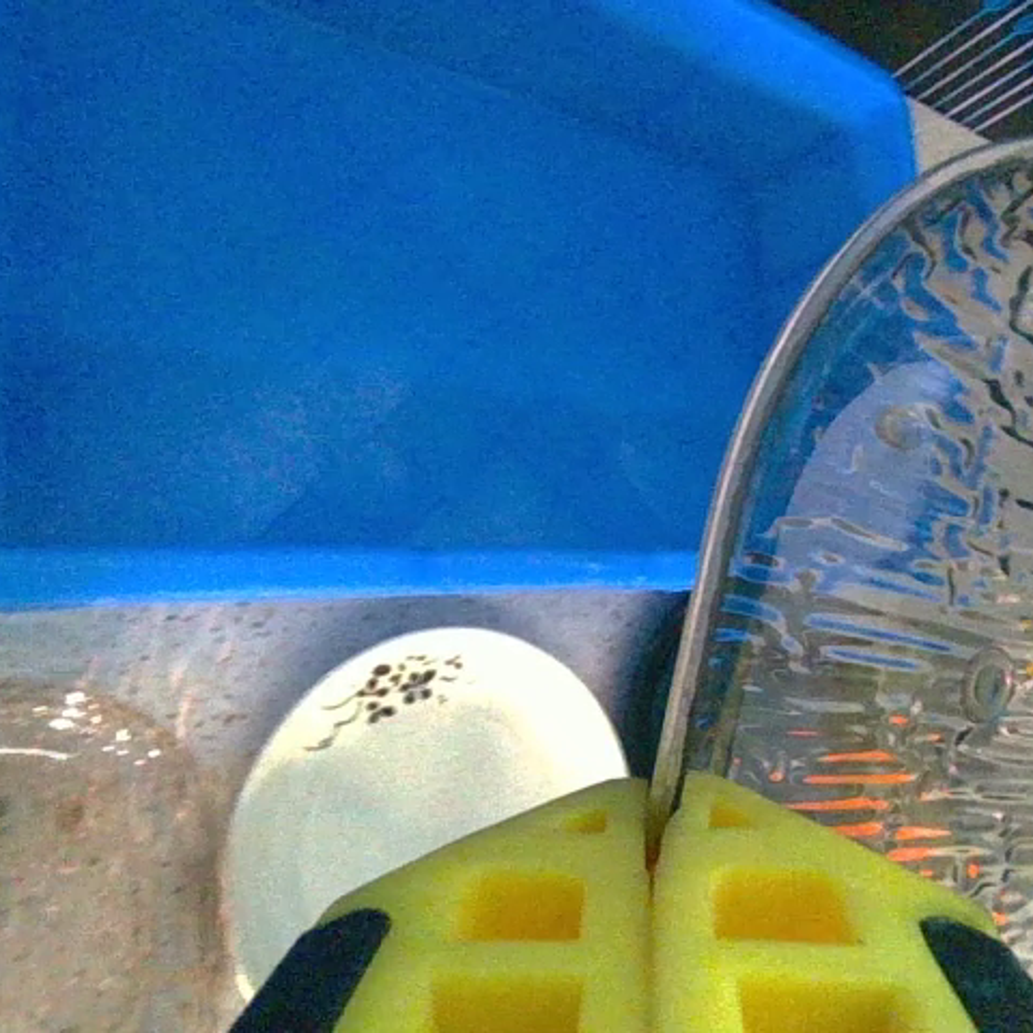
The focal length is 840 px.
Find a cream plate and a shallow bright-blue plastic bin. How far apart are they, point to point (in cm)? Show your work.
Cream plate: pixel (450, 730), depth: about 31.4 cm
Shallow bright-blue plastic bin: pixel (349, 295), depth: about 31.3 cm
Gap across the image: about 16.7 cm
Depth gap = 31.4 - 31.3 = 0.1 cm
Distance = sqrt(gap across the image^2 + depth gap^2) = sqrt(16.7^2 + 0.1^2) = 16.7 cm
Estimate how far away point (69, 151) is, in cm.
26.3
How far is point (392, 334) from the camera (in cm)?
32.1
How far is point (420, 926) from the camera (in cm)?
6.1
